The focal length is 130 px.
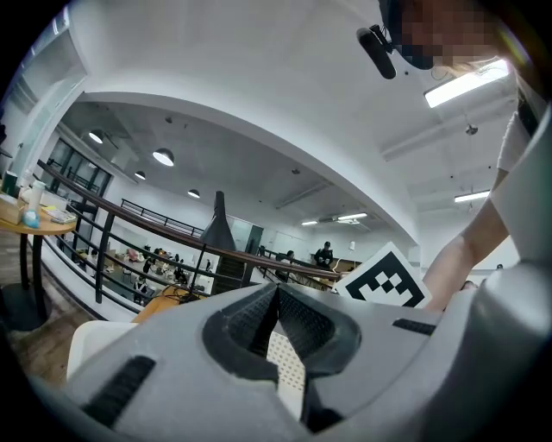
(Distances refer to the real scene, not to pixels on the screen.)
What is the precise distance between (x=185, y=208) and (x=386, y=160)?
736.7 centimetres

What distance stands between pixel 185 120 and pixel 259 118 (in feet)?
9.292

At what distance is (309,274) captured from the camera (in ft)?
4.009

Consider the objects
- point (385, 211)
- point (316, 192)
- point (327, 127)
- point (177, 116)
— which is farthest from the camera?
point (316, 192)

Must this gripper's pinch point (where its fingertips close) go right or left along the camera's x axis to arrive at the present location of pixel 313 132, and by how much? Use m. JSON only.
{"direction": "right", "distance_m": 0.473}

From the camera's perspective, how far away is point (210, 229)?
0.420 m

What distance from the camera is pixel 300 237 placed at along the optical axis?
6.506m

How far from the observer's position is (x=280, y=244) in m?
6.343

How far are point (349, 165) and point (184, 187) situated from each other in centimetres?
628.2

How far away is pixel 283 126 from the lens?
1231mm

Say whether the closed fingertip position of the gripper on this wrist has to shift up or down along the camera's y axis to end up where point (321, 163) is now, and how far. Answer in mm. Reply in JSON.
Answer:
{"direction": "up", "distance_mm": 713}

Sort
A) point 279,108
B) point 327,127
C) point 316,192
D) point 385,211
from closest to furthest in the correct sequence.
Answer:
point 279,108
point 327,127
point 385,211
point 316,192

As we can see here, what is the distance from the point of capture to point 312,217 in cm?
629.8

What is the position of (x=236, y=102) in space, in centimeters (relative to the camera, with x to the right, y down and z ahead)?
(-40.3, -124.7, 105.5)

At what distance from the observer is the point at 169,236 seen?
2.647 feet

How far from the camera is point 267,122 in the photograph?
1160 mm

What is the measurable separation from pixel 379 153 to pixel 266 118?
2466mm

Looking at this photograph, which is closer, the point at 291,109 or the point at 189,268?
the point at 189,268

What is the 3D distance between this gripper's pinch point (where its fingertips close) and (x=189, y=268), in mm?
1055

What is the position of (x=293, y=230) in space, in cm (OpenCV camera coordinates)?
(95.4, 49.0, 658.1)

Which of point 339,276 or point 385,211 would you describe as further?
point 385,211

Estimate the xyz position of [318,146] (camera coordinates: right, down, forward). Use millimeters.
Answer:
(524, -893, 1392)

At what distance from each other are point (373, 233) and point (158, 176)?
951.7cm

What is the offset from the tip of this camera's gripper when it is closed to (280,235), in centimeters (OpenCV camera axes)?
(27.5, 68.2, 630.5)

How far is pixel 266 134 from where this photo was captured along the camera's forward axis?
117.6 cm

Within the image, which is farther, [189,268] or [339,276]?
[339,276]

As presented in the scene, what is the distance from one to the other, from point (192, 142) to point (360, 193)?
4.455m
